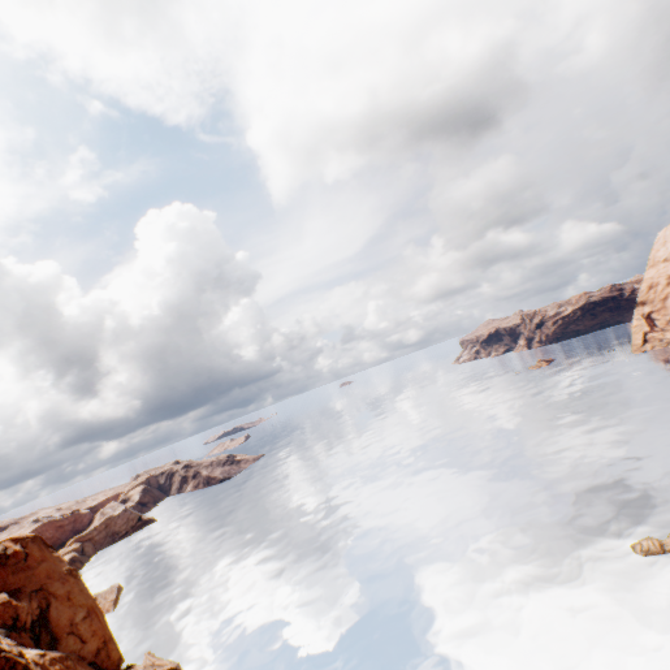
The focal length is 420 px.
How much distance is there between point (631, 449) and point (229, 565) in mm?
61516

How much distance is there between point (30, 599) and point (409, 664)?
128 feet

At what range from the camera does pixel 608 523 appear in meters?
43.3

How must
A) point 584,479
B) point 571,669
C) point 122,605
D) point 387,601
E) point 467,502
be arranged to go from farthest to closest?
point 122,605, point 467,502, point 584,479, point 387,601, point 571,669

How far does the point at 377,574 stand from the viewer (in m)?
47.8

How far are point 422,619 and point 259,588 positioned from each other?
2570 centimetres

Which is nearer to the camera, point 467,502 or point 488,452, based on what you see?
point 467,502

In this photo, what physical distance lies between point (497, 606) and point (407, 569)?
12.4 metres

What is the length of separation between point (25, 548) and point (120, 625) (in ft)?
71.6

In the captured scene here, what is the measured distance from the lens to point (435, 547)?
4971 cm

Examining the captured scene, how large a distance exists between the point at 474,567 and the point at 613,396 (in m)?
56.9

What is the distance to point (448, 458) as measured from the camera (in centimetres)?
8031

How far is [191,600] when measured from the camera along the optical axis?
56.8 metres

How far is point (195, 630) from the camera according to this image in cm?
4843

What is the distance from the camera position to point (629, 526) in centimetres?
4188

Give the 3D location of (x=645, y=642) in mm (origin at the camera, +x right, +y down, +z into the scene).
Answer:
(20921, 21058, 28687)

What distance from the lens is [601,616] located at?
3201 cm

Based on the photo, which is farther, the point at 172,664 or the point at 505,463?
the point at 505,463

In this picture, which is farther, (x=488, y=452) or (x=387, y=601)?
(x=488, y=452)

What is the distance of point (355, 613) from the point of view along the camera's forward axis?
41.7m

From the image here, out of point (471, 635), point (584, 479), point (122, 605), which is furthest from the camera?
point (122, 605)

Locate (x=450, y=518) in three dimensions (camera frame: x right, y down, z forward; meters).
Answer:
(15.25, 25.03, 55.68)

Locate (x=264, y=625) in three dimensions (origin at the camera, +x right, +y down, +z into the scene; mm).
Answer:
(-8116, 33316, 44769)
